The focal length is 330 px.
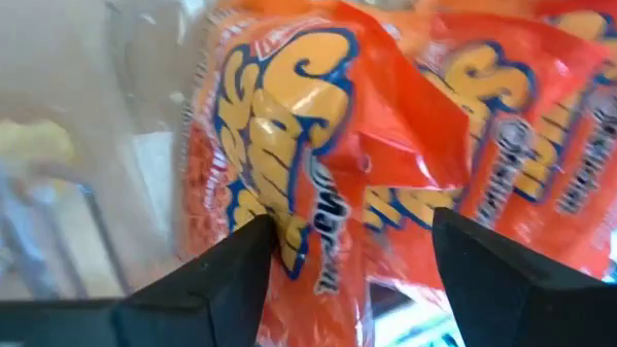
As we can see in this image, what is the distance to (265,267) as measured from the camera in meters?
0.097

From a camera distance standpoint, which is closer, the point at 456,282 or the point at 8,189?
the point at 456,282

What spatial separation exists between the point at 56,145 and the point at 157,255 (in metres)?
0.067

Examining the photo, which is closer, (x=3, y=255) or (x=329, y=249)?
(x=329, y=249)

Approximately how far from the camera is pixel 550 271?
0.065m

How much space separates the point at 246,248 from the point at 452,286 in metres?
0.057

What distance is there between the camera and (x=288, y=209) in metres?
0.094

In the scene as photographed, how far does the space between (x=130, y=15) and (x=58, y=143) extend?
0.058 meters

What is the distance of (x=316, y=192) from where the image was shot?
0.089m

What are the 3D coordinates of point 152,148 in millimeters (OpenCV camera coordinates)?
(-68, -11, 148)

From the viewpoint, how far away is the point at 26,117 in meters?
0.125

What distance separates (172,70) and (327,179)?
3.62 inches

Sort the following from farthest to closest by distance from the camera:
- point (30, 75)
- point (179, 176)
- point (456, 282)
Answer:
point (179, 176) → point (30, 75) → point (456, 282)

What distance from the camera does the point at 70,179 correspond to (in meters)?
0.139

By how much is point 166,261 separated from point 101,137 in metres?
0.068

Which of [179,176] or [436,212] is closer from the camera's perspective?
[436,212]

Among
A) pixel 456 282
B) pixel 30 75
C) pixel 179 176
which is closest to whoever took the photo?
pixel 456 282

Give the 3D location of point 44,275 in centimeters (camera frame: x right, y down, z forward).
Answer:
(-11.8, 4.6, 14.9)

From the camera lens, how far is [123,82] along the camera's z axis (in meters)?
0.134

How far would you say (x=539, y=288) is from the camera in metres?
0.060

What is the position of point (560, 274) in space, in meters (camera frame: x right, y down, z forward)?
(0.049, 0.020, 0.064)

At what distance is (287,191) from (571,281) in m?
0.065

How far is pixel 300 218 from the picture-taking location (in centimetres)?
9.3
